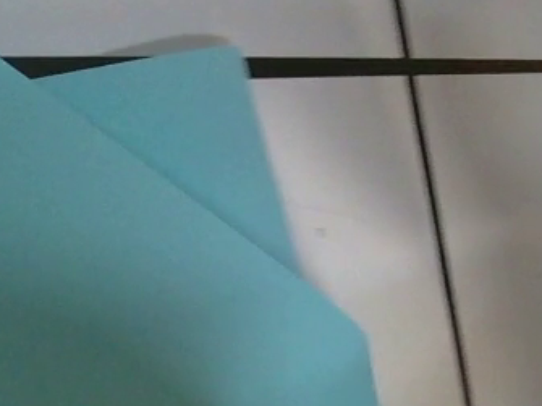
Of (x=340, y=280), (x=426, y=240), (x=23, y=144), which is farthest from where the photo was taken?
(x=426, y=240)

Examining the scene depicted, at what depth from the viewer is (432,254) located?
0.493ft

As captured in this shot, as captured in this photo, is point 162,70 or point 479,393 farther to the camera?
point 479,393

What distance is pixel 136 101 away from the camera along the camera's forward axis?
3.95 inches

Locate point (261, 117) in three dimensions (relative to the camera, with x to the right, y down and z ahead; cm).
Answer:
(-0.2, -1.5, 11.9)

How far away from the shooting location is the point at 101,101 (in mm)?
96

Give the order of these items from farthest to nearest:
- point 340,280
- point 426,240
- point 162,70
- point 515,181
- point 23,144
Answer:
point 515,181, point 426,240, point 340,280, point 162,70, point 23,144

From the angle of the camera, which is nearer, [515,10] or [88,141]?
[88,141]

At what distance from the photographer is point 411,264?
144mm

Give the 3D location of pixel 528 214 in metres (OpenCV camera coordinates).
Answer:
(0.072, 0.003, 0.184)

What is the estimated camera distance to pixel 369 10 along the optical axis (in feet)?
0.479

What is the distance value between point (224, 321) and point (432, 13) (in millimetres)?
104

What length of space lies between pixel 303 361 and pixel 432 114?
7.7 centimetres

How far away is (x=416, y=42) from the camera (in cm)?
15.7

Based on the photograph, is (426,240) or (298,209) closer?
(298,209)

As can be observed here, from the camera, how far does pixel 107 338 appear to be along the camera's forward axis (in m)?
0.083

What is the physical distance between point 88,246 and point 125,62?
0.107 feet

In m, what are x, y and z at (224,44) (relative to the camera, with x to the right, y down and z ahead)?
(-0.008, -0.028, 0.116)

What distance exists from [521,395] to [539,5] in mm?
117

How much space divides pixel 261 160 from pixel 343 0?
0.149ft

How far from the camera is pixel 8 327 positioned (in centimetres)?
7.6

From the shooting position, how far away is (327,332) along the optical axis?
0.371 feet

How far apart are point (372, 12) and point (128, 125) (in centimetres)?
7.2
